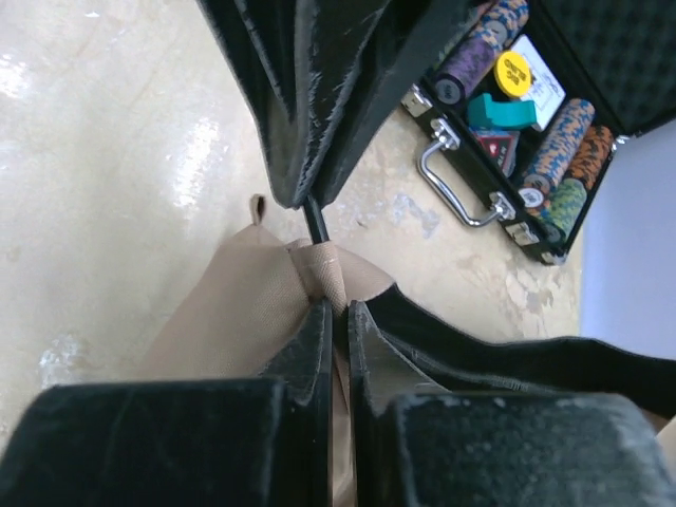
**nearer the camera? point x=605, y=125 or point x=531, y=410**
Point x=531, y=410 is closer.

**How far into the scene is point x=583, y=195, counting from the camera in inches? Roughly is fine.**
That's 18 inches.

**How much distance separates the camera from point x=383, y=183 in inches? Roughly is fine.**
15 inches, roughly.

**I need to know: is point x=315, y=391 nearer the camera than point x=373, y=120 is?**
Yes

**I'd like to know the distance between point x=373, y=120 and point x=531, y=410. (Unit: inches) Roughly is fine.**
roughly 4 inches

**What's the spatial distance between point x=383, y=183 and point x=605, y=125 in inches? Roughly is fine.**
They're about 13 inches apart.

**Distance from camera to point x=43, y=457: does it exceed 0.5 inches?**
Yes

